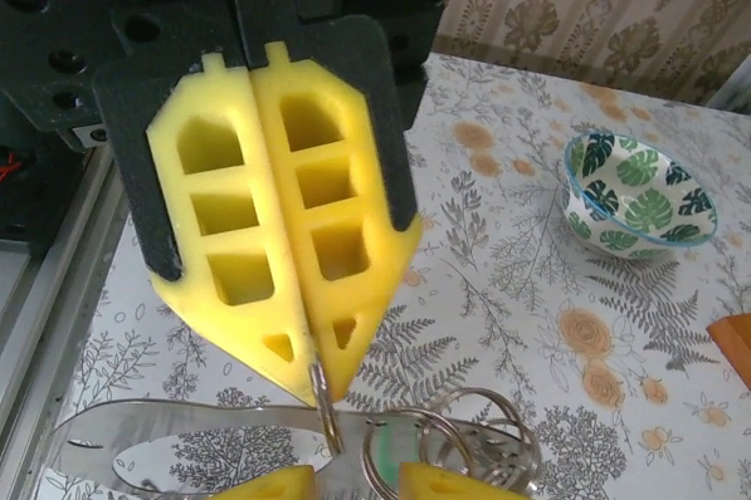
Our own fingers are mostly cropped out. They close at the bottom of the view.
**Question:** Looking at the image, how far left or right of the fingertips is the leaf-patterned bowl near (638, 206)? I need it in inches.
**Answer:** right: 9.7in

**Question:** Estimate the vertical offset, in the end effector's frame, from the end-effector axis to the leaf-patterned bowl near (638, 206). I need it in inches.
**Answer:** down: 1.2in

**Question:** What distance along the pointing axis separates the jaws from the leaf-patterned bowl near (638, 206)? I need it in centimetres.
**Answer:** approximately 34.0cm

